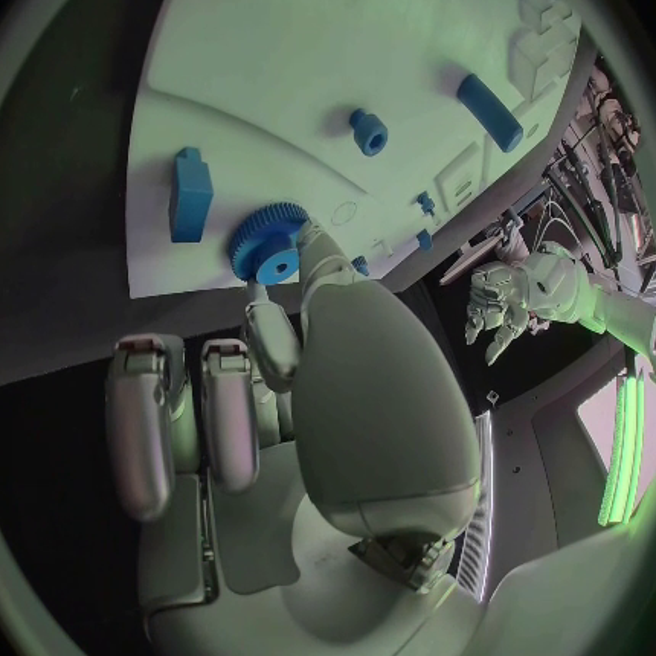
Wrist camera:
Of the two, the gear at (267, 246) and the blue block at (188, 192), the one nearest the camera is the blue block.
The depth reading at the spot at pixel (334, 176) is 4.5 in.
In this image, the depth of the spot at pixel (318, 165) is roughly 3.9 in.
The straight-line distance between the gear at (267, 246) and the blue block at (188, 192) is 2.5 in.
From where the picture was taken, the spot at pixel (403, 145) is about 4.1 in away.
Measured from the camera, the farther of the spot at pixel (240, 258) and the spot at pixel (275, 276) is the spot at pixel (275, 276).
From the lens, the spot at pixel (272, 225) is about 4.3 in away.
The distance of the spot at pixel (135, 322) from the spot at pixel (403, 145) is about 8.9 in.
